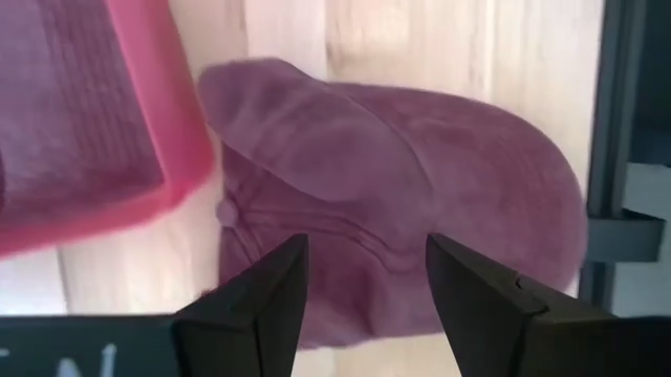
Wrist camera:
How far do I need to slide sideways to line up with the maroon hat seen at <398, 199>? Roughly is fine.
2 centimeters to the right.
In the direction the gripper is pointing, how far off is the maroon hat seen at <398, 199>? Roughly is fine.
~6 centimeters.
